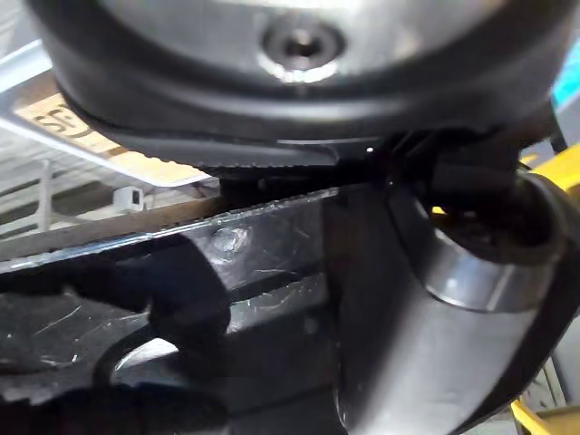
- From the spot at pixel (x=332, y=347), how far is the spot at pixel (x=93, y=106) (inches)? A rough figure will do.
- 5 inches.
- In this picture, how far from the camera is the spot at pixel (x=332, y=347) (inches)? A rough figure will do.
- 5 inches.
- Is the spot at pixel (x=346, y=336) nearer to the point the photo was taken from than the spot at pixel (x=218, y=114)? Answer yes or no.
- No.
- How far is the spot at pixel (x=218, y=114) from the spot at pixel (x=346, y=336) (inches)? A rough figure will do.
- 3 inches.
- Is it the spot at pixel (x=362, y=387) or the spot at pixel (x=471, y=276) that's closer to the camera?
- The spot at pixel (x=471, y=276).
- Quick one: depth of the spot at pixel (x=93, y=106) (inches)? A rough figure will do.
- 2 inches.
